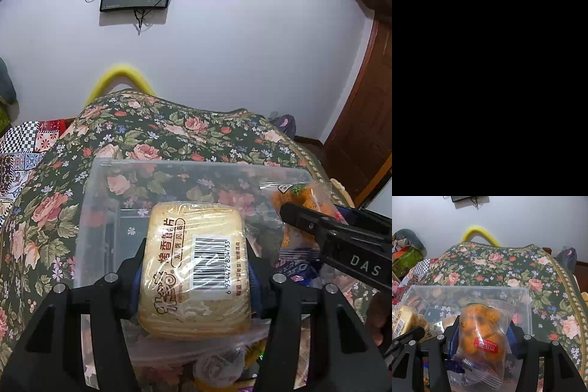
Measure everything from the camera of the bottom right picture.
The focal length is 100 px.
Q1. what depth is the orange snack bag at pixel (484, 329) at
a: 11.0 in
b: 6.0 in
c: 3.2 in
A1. c

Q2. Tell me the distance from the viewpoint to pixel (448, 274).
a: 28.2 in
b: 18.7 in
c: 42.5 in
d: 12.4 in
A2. d

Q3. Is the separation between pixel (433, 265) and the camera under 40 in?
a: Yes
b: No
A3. a

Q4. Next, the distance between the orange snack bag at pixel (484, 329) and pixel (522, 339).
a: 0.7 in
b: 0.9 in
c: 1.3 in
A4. c

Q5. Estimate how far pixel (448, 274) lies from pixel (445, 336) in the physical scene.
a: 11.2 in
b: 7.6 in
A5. a

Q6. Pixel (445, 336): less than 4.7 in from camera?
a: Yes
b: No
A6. a

